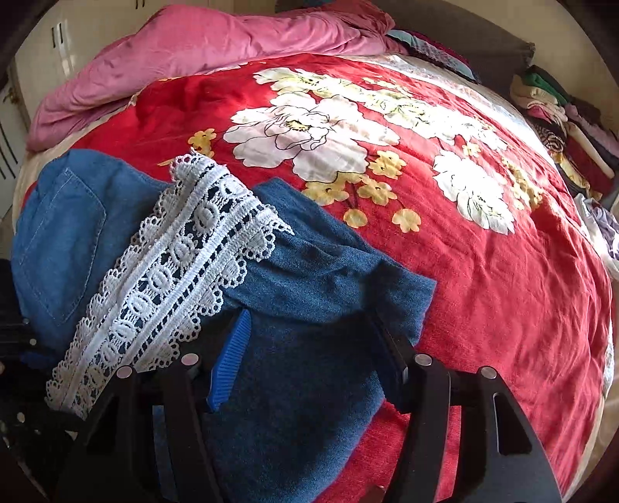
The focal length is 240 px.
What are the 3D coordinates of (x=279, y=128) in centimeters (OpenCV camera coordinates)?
(-2.7, -12.2, 20.7)

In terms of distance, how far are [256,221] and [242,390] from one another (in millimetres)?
78

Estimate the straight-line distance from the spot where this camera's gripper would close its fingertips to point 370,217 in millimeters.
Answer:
78

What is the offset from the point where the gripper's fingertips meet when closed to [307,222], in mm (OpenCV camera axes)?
(-1, -54, 1)

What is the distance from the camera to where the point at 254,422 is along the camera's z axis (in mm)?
83

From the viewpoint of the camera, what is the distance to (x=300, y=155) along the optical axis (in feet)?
0.61

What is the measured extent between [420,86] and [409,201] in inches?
17.96

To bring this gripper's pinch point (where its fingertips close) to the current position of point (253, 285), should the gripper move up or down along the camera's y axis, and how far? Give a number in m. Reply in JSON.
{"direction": "up", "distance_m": 0.022}

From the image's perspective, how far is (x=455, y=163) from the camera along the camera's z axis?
0.21 m

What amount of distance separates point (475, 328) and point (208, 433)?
156 millimetres

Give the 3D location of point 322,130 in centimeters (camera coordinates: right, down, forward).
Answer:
(1.5, -12.0, 20.9)

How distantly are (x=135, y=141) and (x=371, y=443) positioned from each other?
1.186 ft

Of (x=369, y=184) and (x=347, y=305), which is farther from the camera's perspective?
(x=369, y=184)

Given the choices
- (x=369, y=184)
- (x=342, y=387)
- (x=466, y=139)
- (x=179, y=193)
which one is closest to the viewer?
(x=342, y=387)

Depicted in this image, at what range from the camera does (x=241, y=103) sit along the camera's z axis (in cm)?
23.6

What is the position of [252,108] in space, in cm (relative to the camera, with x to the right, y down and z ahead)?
(-6.3, -16.7, 23.2)

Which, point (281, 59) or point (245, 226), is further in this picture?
point (281, 59)

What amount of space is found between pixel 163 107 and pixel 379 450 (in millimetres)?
440

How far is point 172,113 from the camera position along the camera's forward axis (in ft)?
0.82

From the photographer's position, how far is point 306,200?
0.14 metres

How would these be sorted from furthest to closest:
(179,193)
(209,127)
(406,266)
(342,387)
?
(209,127) → (406,266) → (179,193) → (342,387)

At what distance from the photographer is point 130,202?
0.426ft

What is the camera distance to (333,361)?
9.7 cm

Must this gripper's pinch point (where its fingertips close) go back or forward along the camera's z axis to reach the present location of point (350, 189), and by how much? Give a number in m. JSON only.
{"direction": "forward", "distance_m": 0.038}

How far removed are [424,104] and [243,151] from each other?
0.31 metres

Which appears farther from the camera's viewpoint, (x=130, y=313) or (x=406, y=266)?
(x=406, y=266)

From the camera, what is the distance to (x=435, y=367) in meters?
0.07
